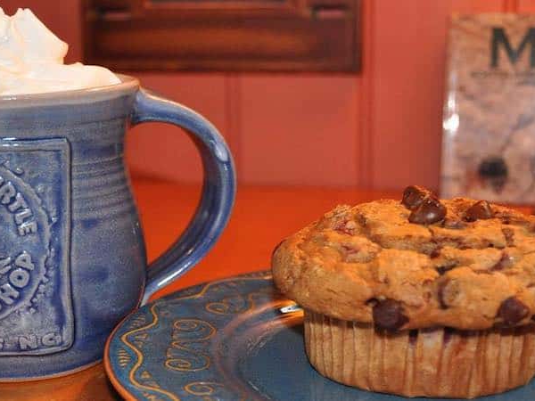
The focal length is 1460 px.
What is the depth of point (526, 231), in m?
0.478
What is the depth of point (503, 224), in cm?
47.8
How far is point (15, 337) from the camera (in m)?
0.467
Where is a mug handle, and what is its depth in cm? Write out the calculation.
Location: (209, 191)
Endpoints: (186, 107), (193, 265)
Size in the image = √((193 − 186)² + (265 − 107)²) = 158 px
True size ≈ 5.6 cm
Depth = focal length × true size / size in the image = 1460 × 5.6 / 158 = 51.7 cm
